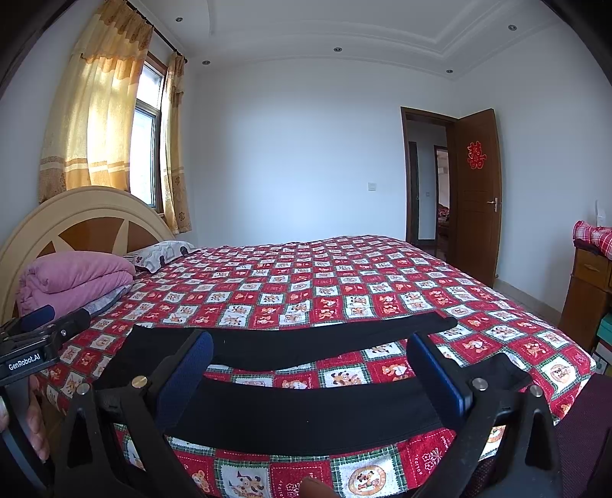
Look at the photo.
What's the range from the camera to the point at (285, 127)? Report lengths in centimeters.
Around 225.2cm.
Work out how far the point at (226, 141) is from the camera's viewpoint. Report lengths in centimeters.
Around 224.3cm.
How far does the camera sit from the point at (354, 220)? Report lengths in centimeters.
Around 257.7cm.
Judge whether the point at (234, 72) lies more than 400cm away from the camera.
No.
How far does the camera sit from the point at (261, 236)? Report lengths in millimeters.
Around 2557mm.
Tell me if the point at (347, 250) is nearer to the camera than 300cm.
Yes.
